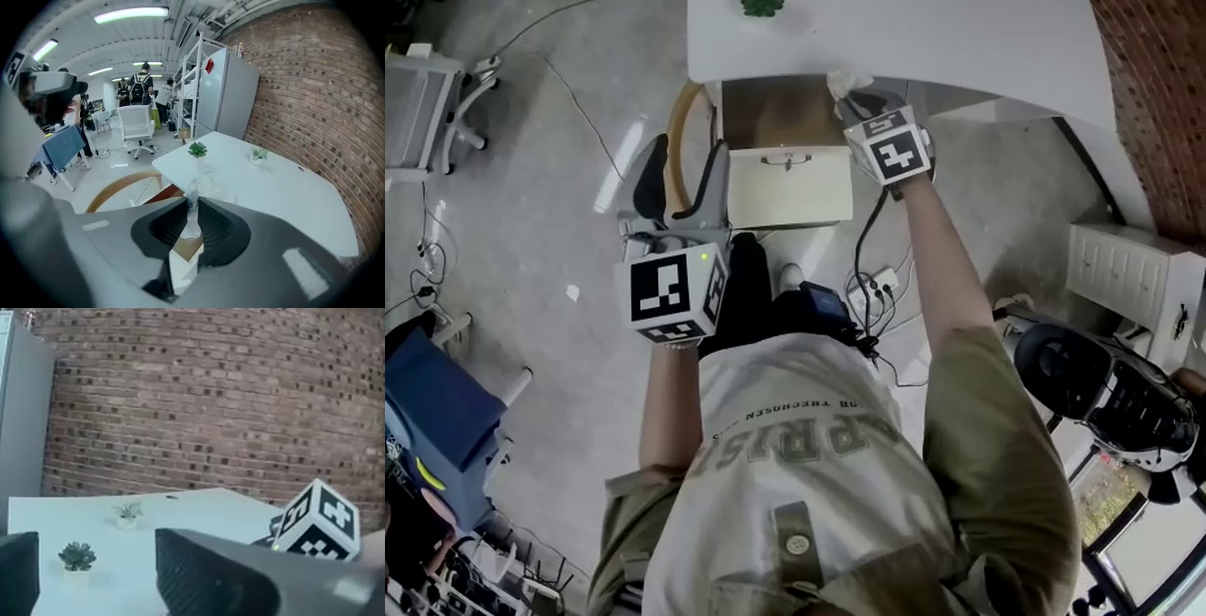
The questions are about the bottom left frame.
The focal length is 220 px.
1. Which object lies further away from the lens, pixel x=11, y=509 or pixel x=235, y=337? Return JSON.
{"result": "pixel x=235, y=337"}
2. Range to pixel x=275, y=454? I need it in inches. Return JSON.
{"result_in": 57.7}
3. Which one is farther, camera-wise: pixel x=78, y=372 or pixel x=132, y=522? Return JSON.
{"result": "pixel x=78, y=372"}
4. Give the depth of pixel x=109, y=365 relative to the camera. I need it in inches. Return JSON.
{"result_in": 46.1}
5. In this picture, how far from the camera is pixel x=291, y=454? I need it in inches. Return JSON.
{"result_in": 58.6}
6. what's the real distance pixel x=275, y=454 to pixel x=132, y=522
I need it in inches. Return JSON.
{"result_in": 42.8}
